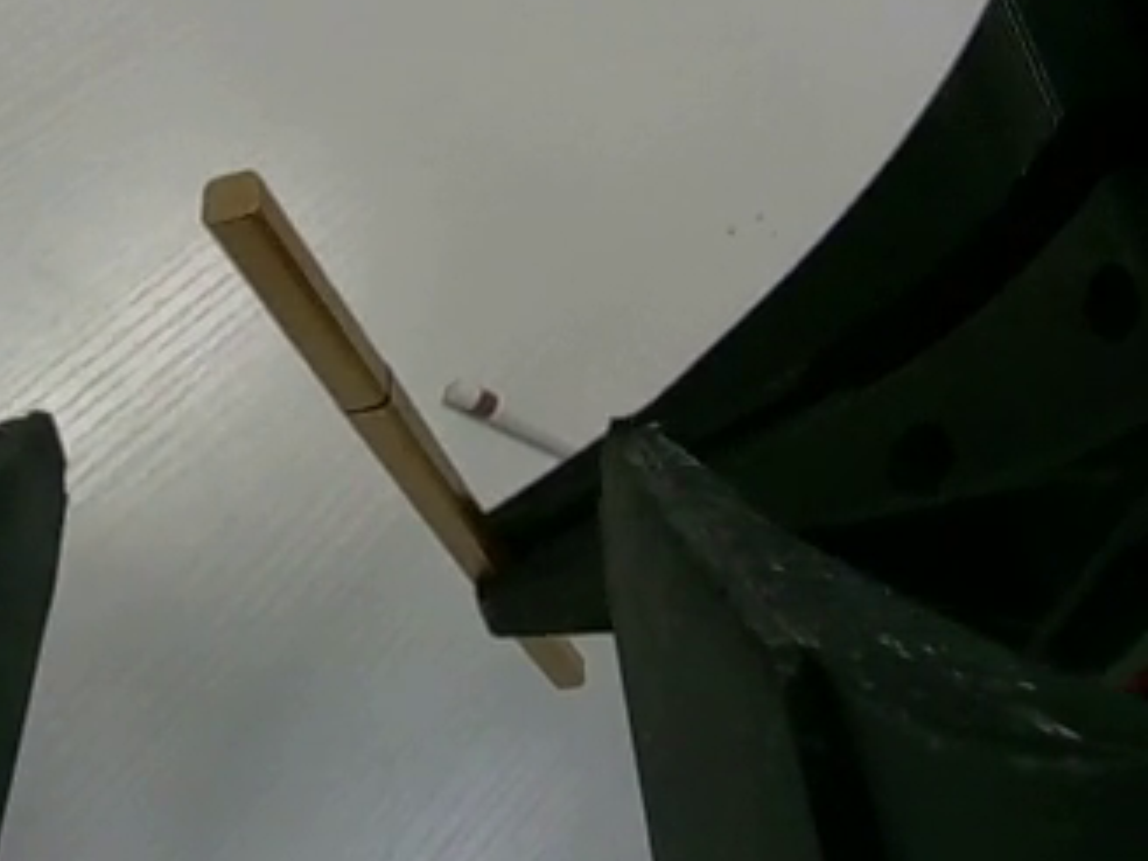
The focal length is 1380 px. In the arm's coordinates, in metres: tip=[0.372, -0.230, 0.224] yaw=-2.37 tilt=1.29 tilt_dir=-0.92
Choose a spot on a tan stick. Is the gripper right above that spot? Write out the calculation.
Tan stick: pixel (390, 414)
Where the gripper would land: (15, 662)
Offset right in the picture ≈ 0.016 m
Offset up in the picture ≈ 0.011 m
Picture right, in the arm's axes = (cos(yaw), sin(yaw)) = (cos(-2.37), sin(-2.37)) = (-0.717, -0.697)
Picture up, in the arm's axes = (-sin(yaw), cos(yaw)) = (0.697, -0.717)
Move = offset right × picture right + offset up × picture up = 0.016 × (-0.717, -0.697) + 0.011 × (0.697, -0.717) = (-0.004, -0.019) m
New position = tip + move = (0.372, -0.230) + (-0.004, -0.019) = (0.368, -0.249) m
Distance to move = √((-0.004)² + (-0.019)²) = 0.019 m
Lined up (within 0.02 m)? 0.019 < 0.02, so yes
